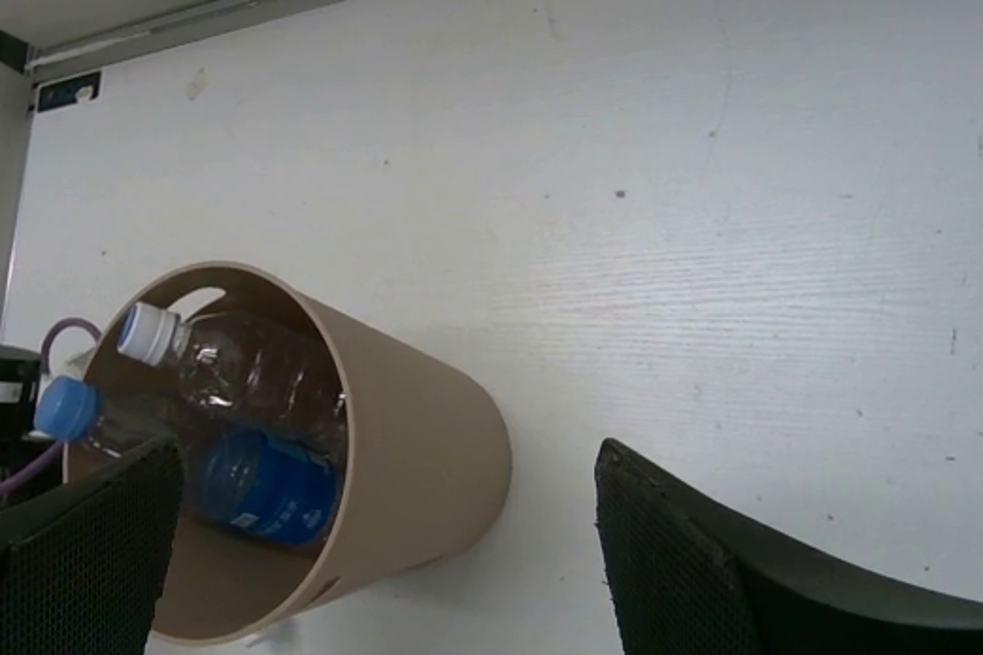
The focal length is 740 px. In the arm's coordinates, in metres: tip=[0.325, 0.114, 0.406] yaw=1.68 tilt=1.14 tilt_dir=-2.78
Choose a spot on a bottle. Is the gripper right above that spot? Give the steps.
Bottle: at (249, 369)
Going straight down, the gripper lands at: (687, 495)
Offset right in the image: about -0.196 m
Offset up in the image: about 0.065 m
Image right, in the arm's axes = (cos(yaw), sin(yaw)) = (cos(1.68), sin(1.68)) = (-0.109, 0.994)
Image up, in the arm's axes = (-sin(yaw), cos(yaw)) = (-0.994, -0.109)
Move = offset right * image right + offset up * image up = -0.196 * (-0.109, 0.994) + 0.065 * (-0.994, -0.109) = (-0.043, -0.202) m
Target = tip + move = (0.325, 0.114) + (-0.043, -0.202) = (0.282, -0.088) m
Distance to move = sqrt((-0.043)^2 + (-0.202)^2) = 0.207 m
Lined up (within 0.02 m)? 0.207 >= 0.02, so no
